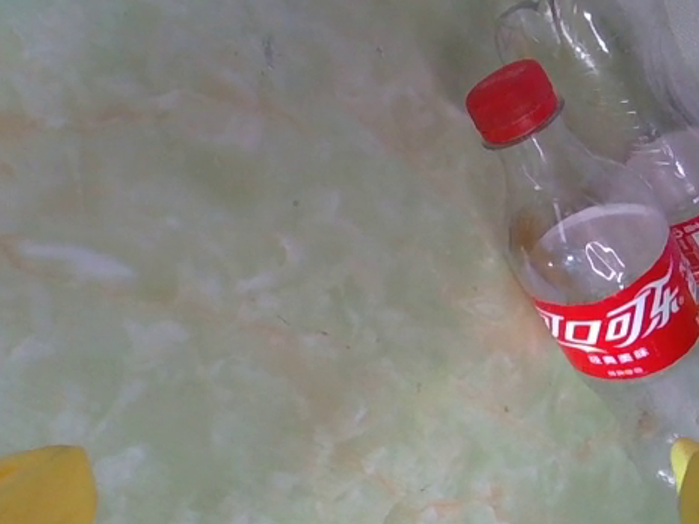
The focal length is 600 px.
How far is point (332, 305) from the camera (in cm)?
21.3
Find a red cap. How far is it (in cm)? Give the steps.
Location: (511, 101)
Edge pixels: (474, 126), (550, 82)
Size in the image = sqrt((550 - 474)^2 + (126 - 82)^2) = 88 px
Actual size: about 3.0 cm
Distance from the camera = focal length * actual size / size in the image = 600 * 3.0 / 88 = 20.5 cm
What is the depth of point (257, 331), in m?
0.197
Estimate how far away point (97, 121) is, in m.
0.166
